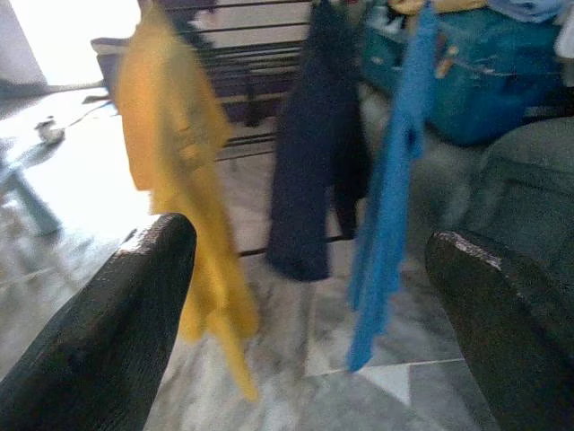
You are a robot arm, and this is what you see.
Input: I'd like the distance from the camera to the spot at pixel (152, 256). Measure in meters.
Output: 0.074 m
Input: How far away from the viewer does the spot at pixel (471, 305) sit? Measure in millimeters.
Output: 80 mm
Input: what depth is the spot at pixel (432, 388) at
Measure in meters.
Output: 0.832 m
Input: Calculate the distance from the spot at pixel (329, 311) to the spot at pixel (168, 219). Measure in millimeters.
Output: 950 mm
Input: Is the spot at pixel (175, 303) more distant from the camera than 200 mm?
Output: no
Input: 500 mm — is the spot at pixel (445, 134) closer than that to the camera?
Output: no
